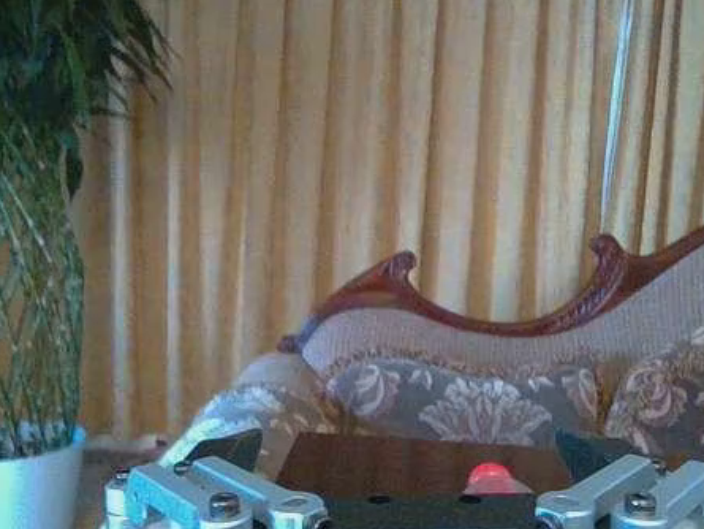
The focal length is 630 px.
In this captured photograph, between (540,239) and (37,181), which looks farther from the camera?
(540,239)

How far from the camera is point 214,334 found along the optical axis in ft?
7.748

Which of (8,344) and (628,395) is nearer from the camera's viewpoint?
(628,395)

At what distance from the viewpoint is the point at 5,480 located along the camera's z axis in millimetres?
1606

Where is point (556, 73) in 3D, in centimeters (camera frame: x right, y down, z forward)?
(71.1, -66.3, 216.7)

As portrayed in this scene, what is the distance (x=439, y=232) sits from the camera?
7.404ft

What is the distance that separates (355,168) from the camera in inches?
88.56

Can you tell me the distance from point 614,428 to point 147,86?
6.086 feet

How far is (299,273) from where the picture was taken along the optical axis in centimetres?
231.0

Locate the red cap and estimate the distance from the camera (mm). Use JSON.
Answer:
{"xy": [491, 475], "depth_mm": 399}

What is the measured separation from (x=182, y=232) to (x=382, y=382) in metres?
1.140

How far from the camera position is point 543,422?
1.459m

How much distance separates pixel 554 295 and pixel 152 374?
1526 millimetres

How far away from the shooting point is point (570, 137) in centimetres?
216.4

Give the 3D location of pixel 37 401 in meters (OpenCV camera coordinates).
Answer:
(-0.869, 0.379, 1.732)

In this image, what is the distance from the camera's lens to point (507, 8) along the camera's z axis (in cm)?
216.6

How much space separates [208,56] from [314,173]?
55.2 cm

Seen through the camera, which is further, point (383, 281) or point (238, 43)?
point (238, 43)
